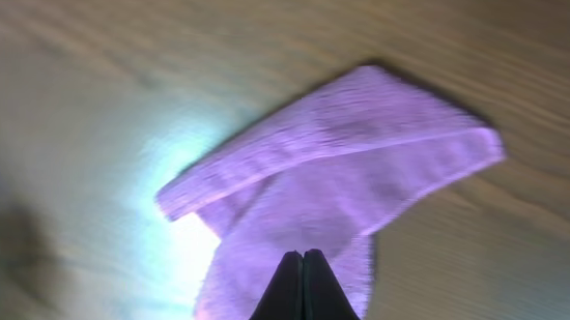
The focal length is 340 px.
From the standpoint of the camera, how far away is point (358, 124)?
0.758ft

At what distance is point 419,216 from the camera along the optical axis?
26.8cm

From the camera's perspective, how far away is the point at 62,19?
259 millimetres

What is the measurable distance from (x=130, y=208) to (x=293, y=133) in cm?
16.8

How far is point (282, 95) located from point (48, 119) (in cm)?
19.8

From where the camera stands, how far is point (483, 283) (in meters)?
0.278

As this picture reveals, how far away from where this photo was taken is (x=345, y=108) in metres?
0.231

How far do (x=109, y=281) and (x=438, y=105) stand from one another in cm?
32.9

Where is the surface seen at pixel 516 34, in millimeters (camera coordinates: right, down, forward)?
(160, -87, 221)

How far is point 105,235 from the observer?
1.024 ft

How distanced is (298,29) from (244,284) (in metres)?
0.199

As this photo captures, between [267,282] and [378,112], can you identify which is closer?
[378,112]

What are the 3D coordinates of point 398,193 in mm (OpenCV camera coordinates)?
(88, 26, 256)

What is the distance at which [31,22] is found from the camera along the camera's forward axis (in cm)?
26.3

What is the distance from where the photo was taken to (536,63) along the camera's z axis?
0.225 meters

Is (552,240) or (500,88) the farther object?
(552,240)

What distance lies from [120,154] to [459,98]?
272 millimetres

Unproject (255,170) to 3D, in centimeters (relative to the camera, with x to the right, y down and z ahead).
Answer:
(-2.1, 0.7, 24.4)

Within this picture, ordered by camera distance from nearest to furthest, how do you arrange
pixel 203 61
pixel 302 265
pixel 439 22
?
1. pixel 302 265
2. pixel 439 22
3. pixel 203 61

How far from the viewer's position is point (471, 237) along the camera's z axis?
26.8 cm

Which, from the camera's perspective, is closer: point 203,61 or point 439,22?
point 439,22

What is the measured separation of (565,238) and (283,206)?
0.226 meters

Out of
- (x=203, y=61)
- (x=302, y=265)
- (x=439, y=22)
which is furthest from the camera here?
(x=203, y=61)
